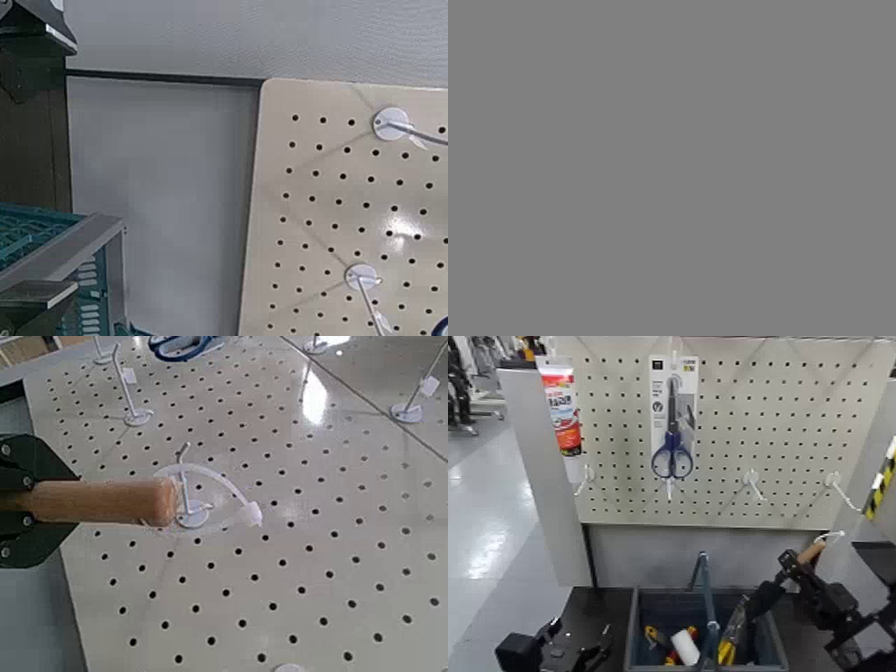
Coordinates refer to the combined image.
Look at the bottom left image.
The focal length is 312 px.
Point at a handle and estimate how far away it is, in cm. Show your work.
Pixel: (95, 503)
Edge pixels: (66, 481), (66, 522)
Span in the image = 522 − 481 = 41 px
Real span ≈ 1.5 cm
Distance = focal length × real span ÷ span in the image = 312 × 1.5 ÷ 41 = 11.4 cm
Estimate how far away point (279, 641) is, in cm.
24.3
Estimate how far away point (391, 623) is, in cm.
24.2
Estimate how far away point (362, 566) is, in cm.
27.0
